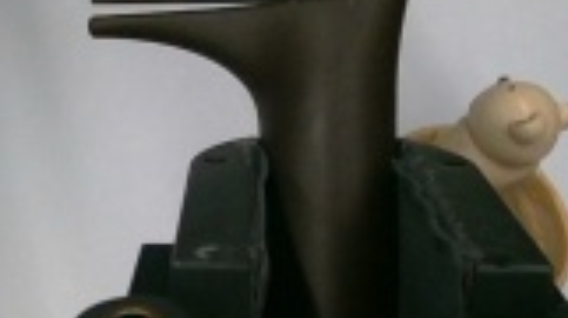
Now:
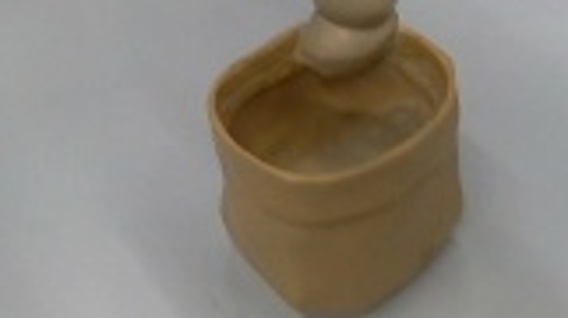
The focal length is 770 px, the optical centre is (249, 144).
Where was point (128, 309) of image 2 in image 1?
hidden
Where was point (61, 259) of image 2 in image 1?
[114, 226]
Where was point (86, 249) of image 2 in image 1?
[140, 223]
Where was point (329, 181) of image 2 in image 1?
out of view
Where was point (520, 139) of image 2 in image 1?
out of view
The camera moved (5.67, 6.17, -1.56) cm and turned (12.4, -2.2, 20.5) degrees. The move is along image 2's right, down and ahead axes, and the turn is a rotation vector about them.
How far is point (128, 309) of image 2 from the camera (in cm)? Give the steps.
Same point in image 1: hidden, so can't triangulate
Depth ~ 27.6 cm
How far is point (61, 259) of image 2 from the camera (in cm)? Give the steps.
Same point in image 1: (114, 226)
Lens distortion: small
Without the rotation = (114, 226) rotated by (-12.4, 2.2, -20.5) degrees = (207, 437)
Shift in y = 437 - 259 = 178 px
Pixels from centre = 437 - 144 = 293 px
Depth = (focal length * move down - pixels from centre * move ahead) / shift = (770 * 6.17 - 293 * (-1.56)) / 178 = (4750.9 - (-457.08)) / 178 = 5207.98 / 178 = 29.3 cm
